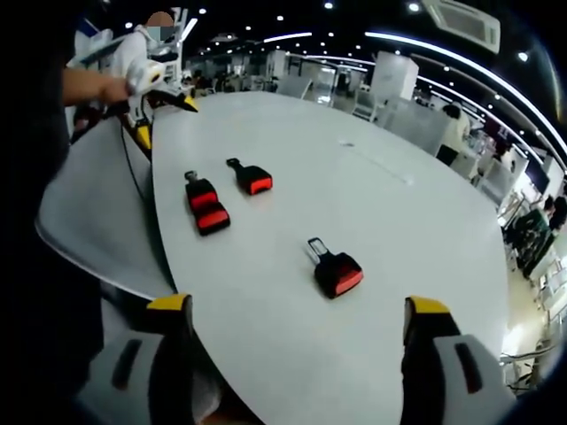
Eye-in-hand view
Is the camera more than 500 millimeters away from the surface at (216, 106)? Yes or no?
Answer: yes
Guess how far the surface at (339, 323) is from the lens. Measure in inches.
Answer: 7.4 inches
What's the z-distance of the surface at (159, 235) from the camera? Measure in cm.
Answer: 26.3 centimeters
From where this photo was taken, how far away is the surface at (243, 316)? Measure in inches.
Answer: 7.2 inches
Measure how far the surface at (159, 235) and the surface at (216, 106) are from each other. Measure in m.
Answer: 1.039 meters
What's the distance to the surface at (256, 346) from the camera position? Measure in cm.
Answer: 16.0 centimeters
